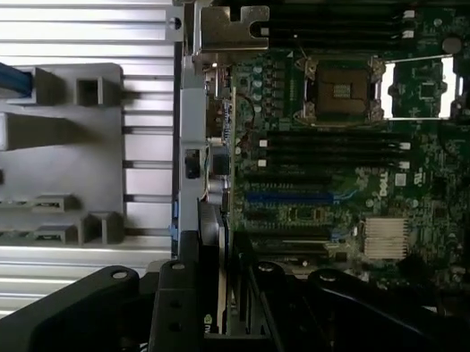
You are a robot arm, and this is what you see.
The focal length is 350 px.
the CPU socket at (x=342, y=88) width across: 7.7 centimeters
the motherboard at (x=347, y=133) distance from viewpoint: 37.4 centimeters
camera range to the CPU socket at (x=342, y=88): 37.2 centimeters
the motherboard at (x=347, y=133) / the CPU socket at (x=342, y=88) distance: 4.8 centimeters
